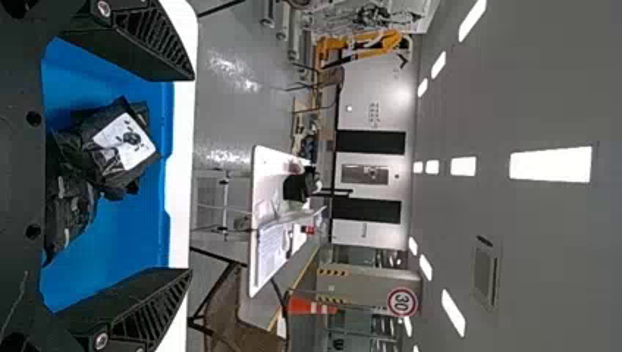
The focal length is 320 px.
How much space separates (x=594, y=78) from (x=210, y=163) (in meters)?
2.942

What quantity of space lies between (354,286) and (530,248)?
16.368 feet

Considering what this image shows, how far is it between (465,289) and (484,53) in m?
3.439

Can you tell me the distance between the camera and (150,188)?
443mm

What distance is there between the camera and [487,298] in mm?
3856

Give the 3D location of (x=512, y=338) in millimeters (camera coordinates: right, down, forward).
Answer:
(2088, 1704, 3268)

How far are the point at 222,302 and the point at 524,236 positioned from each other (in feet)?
9.872

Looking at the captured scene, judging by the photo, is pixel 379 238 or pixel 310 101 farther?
pixel 379 238

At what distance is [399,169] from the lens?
916.0cm

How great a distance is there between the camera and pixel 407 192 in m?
9.120

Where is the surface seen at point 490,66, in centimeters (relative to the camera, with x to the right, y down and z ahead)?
(239.6, -144.6, 422.1)

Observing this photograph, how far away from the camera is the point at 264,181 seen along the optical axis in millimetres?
1348

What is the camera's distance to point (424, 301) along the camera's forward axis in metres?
7.092

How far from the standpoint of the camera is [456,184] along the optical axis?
535.0 cm

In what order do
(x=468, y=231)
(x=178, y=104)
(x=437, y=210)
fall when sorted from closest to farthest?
1. (x=178, y=104)
2. (x=468, y=231)
3. (x=437, y=210)

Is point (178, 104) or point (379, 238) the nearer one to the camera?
point (178, 104)

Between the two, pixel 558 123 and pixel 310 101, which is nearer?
pixel 558 123

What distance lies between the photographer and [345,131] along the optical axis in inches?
365.91

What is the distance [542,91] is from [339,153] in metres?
6.450

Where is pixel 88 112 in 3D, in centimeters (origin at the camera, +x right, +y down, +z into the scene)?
(-27.9, -7.8, 39.4)

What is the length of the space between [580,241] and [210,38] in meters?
3.205

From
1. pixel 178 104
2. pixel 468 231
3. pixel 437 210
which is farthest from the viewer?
pixel 437 210

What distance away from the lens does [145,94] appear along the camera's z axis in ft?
1.436
